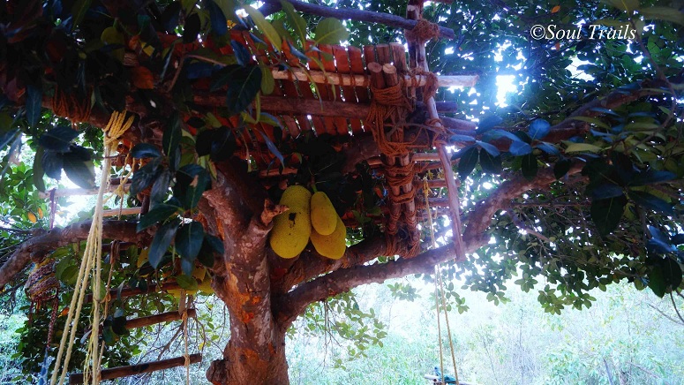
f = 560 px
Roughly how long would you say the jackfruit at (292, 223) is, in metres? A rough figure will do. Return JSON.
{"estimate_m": 0.39}
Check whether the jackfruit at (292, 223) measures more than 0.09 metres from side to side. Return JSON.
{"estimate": true}
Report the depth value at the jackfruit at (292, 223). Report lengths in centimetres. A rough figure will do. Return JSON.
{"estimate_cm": 298}
